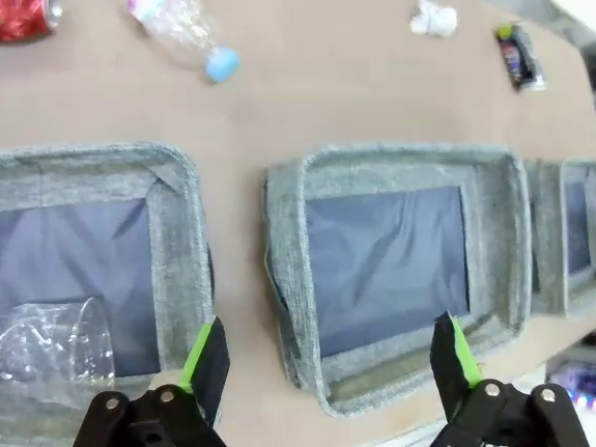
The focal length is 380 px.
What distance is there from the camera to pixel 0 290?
0.26m

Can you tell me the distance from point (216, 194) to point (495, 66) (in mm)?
457

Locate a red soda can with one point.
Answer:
(13, 15)

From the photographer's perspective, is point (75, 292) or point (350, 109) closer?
point (75, 292)

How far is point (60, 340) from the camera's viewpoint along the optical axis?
0.27 metres

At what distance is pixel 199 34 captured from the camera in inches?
11.85

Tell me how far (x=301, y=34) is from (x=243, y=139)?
139 millimetres

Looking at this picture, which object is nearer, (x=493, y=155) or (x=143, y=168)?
(x=143, y=168)

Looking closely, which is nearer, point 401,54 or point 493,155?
point 493,155

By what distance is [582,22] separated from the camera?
0.68 meters

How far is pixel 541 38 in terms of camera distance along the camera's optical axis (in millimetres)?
549

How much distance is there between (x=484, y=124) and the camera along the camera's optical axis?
18.25 inches

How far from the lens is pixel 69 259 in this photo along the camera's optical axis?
0.28 meters

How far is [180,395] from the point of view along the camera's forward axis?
94 mm

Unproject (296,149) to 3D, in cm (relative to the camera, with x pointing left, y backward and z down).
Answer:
(0.1, -36.6, -7.3)

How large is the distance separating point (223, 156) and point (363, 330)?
8.77 inches

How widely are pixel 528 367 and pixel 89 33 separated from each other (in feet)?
2.39

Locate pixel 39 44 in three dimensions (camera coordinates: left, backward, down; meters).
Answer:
(0.255, -0.277, -0.177)
